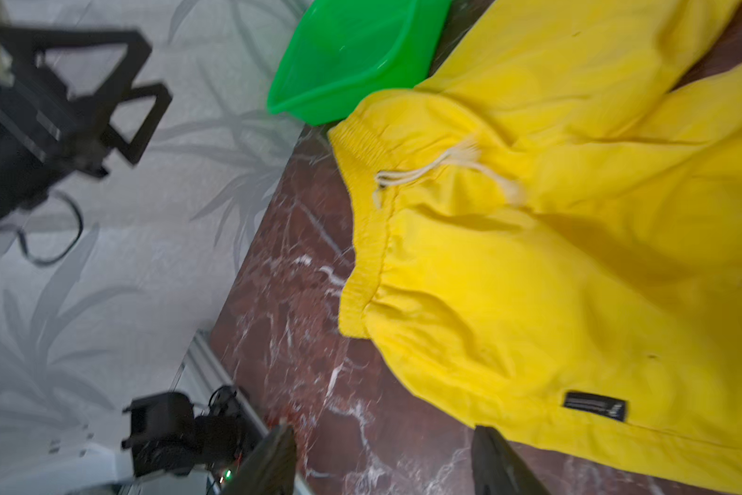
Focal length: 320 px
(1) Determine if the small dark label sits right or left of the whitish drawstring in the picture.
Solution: right
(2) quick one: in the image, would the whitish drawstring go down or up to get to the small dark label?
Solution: down
